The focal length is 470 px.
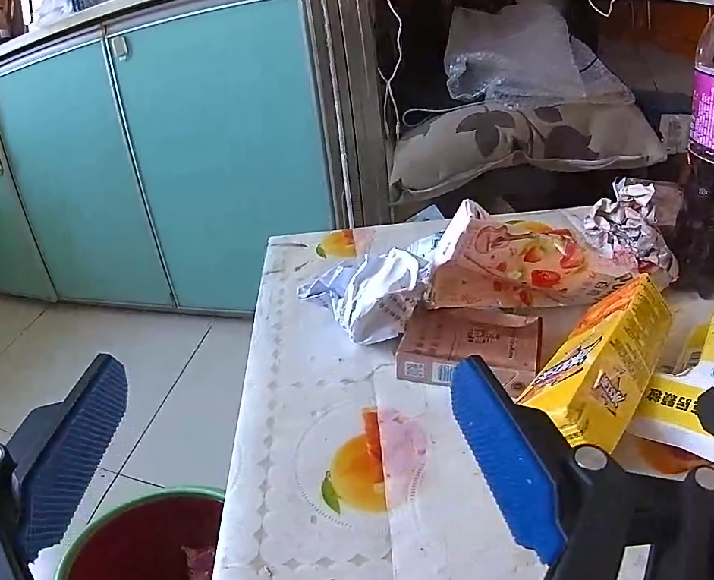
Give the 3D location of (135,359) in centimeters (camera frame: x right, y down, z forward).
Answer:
(-50.2, 17.0, 98.1)

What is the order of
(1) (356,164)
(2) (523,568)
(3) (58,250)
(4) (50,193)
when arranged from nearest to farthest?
(2) (523,568) < (1) (356,164) < (4) (50,193) < (3) (58,250)

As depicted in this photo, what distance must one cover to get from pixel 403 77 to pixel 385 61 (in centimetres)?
8.3

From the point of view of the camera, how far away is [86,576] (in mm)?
362

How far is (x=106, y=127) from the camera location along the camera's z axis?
82.6cm

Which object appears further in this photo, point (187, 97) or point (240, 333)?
point (240, 333)

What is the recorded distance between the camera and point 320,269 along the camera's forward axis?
397 millimetres

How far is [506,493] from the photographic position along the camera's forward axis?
8.5 centimetres

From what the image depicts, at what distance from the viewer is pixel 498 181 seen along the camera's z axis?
0.77 metres

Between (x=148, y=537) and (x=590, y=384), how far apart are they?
1.604ft

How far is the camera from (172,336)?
104.3 centimetres

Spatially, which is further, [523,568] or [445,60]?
[445,60]

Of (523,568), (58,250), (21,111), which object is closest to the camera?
(523,568)

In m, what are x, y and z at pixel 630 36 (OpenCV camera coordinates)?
(0.566, -0.470, 0.706)

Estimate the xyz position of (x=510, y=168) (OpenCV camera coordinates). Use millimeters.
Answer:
(267, -200, 751)

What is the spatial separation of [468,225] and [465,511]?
15.0cm

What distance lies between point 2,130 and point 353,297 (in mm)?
1099

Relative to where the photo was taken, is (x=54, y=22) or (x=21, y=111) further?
(x=21, y=111)

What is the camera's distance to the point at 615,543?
57 millimetres

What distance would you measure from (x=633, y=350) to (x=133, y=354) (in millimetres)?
1029

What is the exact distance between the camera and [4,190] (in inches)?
37.64

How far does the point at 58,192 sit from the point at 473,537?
112.3 cm

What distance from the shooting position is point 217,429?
32.22 inches
